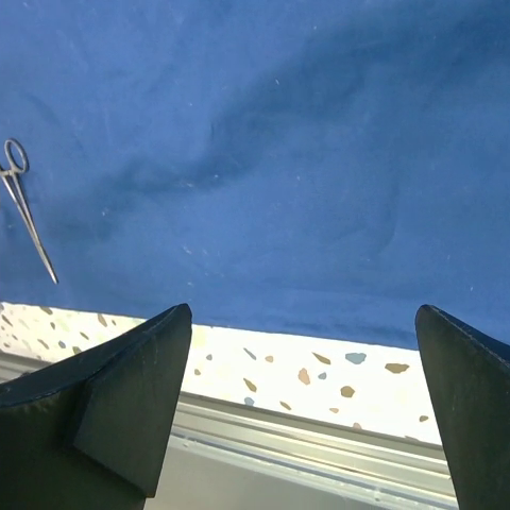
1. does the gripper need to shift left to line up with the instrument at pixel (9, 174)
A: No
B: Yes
B
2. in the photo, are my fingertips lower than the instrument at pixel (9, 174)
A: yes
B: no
A
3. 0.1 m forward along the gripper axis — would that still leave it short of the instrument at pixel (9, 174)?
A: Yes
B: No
A
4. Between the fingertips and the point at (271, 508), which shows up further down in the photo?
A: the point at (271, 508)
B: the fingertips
A
